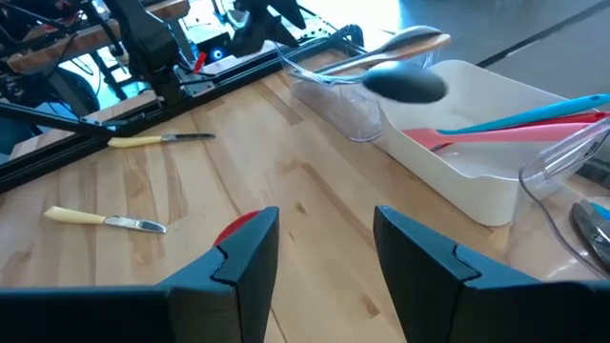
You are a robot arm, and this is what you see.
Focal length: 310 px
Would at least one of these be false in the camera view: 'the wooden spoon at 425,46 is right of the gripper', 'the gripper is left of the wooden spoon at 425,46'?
no

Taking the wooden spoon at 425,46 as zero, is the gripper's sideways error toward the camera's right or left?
left

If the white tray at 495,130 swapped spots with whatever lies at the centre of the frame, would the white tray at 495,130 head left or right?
left

